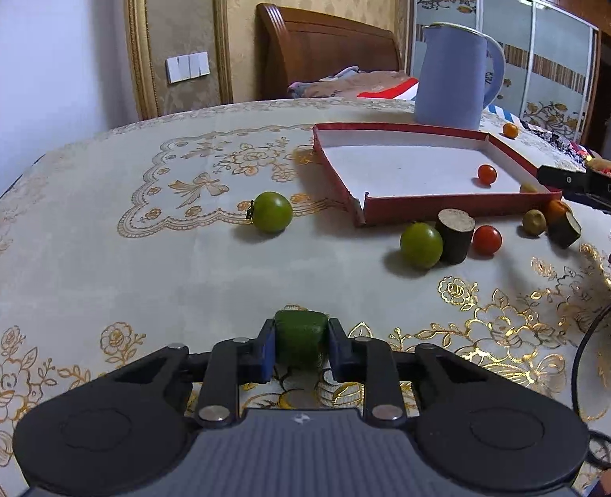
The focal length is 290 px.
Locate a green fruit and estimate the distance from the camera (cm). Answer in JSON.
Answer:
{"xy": [300, 335], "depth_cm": 13.2}

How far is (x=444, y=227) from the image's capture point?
0.693 feet

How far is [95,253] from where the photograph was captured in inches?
8.85

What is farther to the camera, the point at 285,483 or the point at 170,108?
the point at 170,108

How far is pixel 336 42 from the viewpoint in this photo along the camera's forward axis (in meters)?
1.406

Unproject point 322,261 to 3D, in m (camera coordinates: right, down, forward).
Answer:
(0.013, 0.010, 0.222)

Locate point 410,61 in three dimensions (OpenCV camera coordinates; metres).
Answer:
(1.310, -2.331, 2.977)

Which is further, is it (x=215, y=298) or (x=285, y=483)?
(x=215, y=298)

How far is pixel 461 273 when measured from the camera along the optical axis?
213 mm

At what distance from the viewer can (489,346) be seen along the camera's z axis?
0.159 metres

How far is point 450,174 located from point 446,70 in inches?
10.90

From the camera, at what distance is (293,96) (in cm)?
113.7

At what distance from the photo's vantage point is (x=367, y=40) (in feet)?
5.621

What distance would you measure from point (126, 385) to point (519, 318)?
237 mm

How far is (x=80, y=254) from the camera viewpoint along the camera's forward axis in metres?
0.223

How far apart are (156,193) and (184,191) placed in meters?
0.036

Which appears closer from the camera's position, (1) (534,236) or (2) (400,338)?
(2) (400,338)

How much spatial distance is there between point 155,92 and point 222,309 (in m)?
0.894
